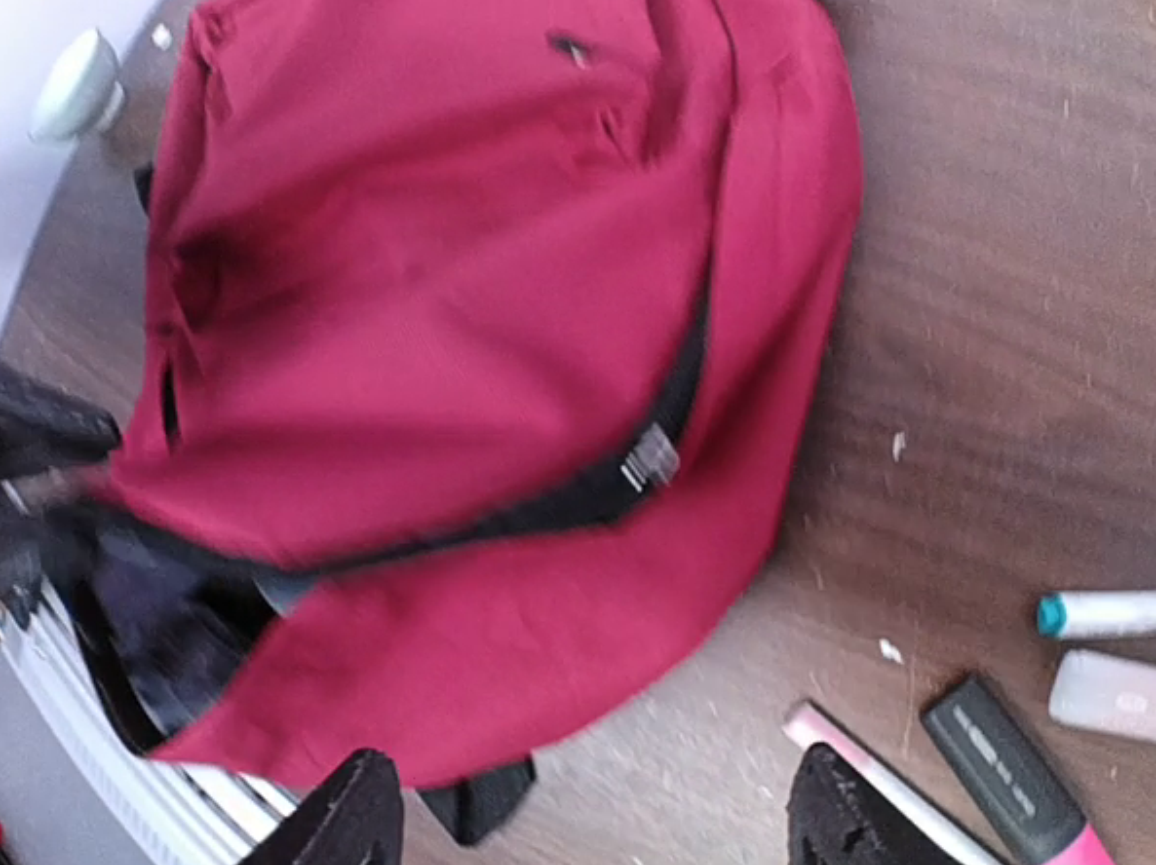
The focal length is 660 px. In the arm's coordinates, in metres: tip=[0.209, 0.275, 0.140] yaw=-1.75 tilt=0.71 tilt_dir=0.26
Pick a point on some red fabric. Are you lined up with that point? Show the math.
Red fabric: pixel (439, 228)
Going straight down, the gripper lands at: (723, 667)
Error right in the image ≈ -0.081 m
Error up in the image ≈ 0.151 m
Image right, in the arm's axes = (cos(yaw), sin(yaw)) = (cos(-1.75), sin(-1.75)) = (-0.178, -0.984)
Image up, in the arm's axes = (-sin(yaw), cos(yaw)) = (0.984, -0.178)
Move = error right × image right + error up × image up = -0.081 × (-0.178, -0.984) + 0.151 × (0.984, -0.178) = (0.163, 0.053) m
Target = tip + move = (0.209, 0.275) + (0.163, 0.053) = (0.372, 0.328) m
Length of the move = √(0.163² + 0.053²) = 0.171 m
Lined up (within 0.02 m)? 0.171 ≥ 0.02, so no
